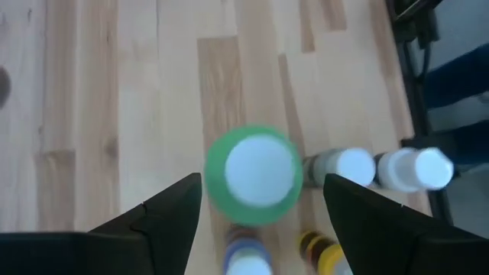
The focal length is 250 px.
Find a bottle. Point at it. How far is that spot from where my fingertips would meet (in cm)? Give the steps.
Where the fingertips would meet: at (269, 183), depth ≈ 11.0 cm
Bottle: at (415, 170), depth ≈ 16.9 cm
Ahead = object depth - fingertip depth = 16.9 - 11.0 = 5.9 cm
Right of the fingertips ≈ 10.6 cm
Down from the fingertips ≈ 0.2 cm
Straight-line distance = sqrt(ahead^2 + right^2 + down^2) = sqrt(5.9^2 + 10.6^2 + 0.2^2) = 12.1 cm
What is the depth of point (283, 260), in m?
0.244
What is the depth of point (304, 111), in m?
0.272
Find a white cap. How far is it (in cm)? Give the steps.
Pixel: (260, 168)
Opposite edges: (254, 135), (265, 206)
Size in pixels = sqrt((265 - 254)^2 + (206 - 135)^2) = 72 px
Actual size ≈ 2.7 cm
Distance from the camera = focal length * actual size / size in pixels = 250 * 2.7 / 72 = 9.4 cm
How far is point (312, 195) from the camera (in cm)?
25.5
